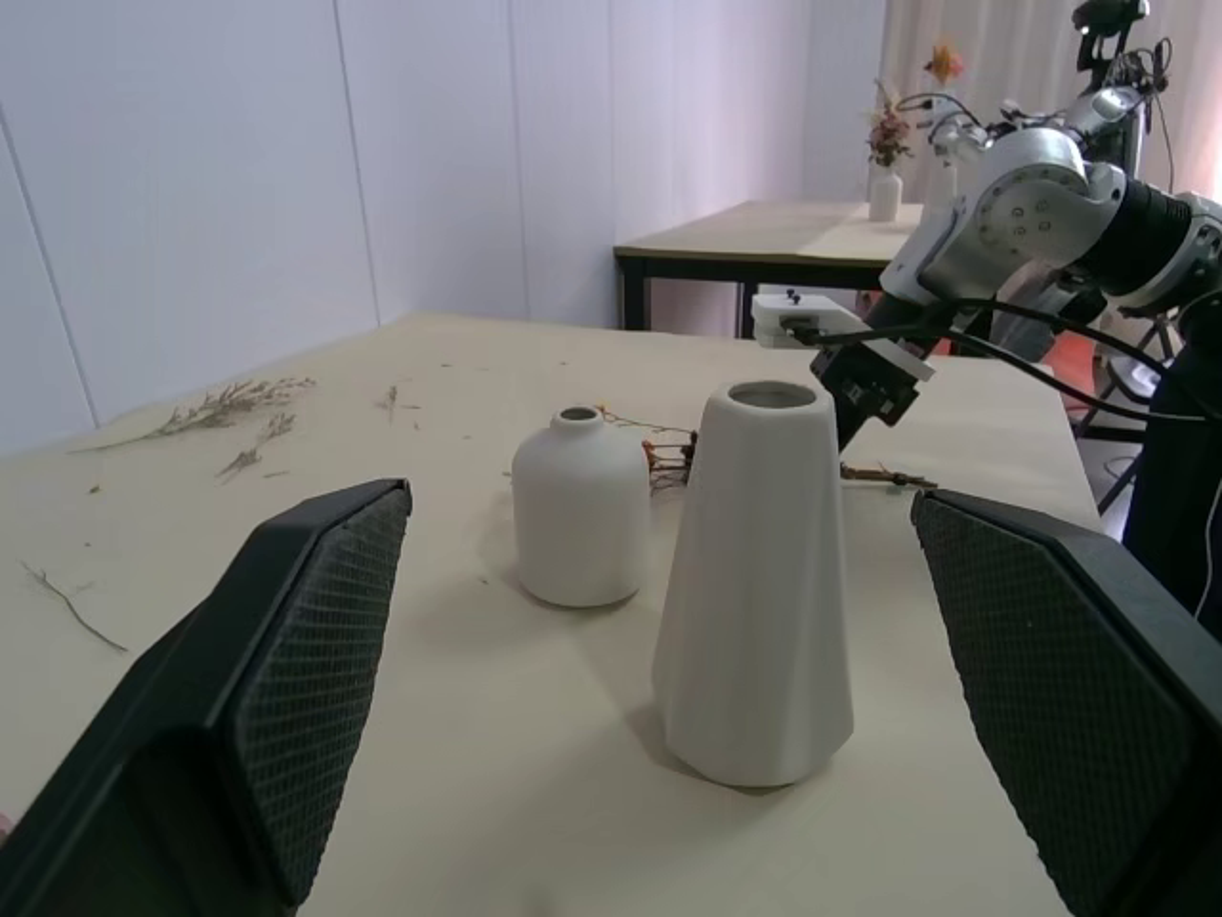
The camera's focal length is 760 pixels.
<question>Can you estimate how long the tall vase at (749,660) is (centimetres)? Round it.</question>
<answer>14 cm</answer>
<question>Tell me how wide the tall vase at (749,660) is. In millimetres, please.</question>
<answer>60 mm</answer>
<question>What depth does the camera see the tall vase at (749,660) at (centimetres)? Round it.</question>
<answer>25 cm</answer>
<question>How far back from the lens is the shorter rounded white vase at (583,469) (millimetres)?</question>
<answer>356 mm</answer>
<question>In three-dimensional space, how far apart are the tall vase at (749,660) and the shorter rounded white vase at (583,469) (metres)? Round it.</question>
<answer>0.14 m</answer>
